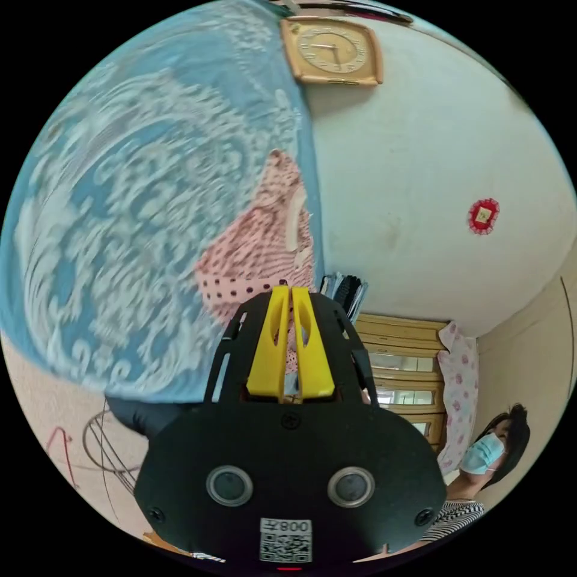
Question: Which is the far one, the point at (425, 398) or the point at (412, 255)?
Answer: the point at (425, 398)

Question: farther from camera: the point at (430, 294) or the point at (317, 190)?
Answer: the point at (430, 294)

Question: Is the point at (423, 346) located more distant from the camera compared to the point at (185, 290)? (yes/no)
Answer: yes

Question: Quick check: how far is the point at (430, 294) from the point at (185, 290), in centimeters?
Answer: 174.6 centimetres

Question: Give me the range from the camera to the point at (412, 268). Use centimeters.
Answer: 105.5 centimetres

